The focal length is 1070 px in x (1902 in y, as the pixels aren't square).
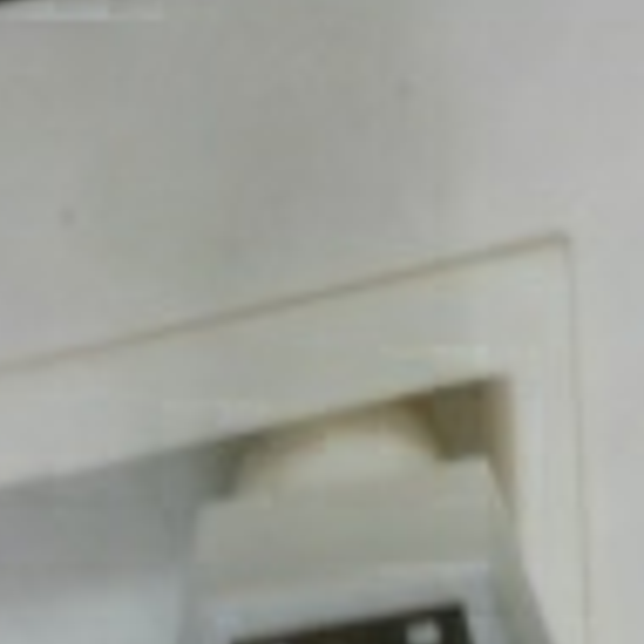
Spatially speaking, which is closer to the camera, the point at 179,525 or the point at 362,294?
the point at 362,294

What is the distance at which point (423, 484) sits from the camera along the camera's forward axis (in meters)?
0.112

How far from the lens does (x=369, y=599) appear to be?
0.096 metres

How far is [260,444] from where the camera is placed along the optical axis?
0.123 metres

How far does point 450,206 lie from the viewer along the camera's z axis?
0.109m

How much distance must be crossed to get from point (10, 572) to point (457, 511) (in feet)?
0.209

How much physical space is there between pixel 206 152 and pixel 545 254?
0.114 feet

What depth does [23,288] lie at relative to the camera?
0.358 feet

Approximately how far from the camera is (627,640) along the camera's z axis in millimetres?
113

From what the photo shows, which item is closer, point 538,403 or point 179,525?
point 538,403

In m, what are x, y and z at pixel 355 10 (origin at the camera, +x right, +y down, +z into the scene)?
(0.003, -0.017, 0.107)

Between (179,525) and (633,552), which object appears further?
(179,525)

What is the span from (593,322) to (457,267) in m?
0.014

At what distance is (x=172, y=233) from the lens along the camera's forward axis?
109 millimetres

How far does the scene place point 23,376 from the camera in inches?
4.33

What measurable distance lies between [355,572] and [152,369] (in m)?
0.025

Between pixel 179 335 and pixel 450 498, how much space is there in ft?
0.096

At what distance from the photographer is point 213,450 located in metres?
0.137

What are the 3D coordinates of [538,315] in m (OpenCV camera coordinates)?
(0.022, 0.000, 0.110)

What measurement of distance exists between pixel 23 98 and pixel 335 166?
1.22 inches

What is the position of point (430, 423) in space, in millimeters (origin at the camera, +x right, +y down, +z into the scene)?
(12, 6, 120)
